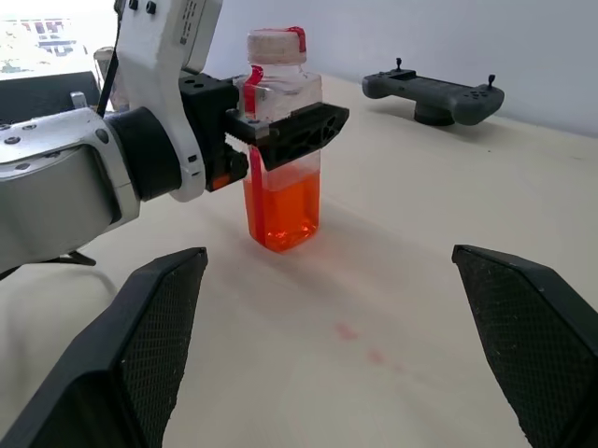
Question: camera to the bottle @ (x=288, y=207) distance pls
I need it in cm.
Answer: 29.8 centimeters

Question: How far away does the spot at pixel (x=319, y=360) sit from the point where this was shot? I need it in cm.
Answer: 21.3 centimeters

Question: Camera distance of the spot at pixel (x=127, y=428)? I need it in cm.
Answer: 6.1 centimeters

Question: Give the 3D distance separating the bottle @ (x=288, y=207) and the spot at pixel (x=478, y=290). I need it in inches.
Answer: 8.5 inches

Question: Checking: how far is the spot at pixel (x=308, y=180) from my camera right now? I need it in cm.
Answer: 30.1 centimeters

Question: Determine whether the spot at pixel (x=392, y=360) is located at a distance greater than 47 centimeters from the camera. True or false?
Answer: false

